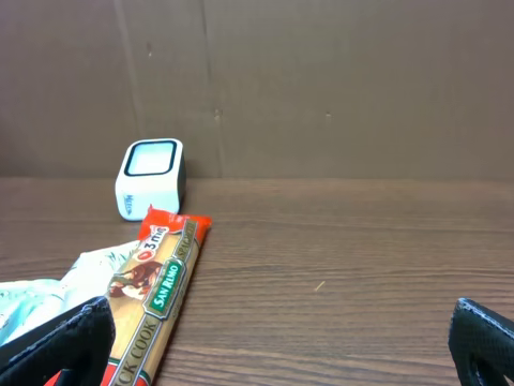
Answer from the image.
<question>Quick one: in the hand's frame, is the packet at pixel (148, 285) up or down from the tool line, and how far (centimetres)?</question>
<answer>Down by 14.8 cm.</answer>
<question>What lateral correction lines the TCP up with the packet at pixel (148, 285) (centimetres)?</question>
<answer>Left by 12.7 cm.</answer>
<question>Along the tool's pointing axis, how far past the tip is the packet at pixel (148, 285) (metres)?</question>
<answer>0.191 m.</answer>
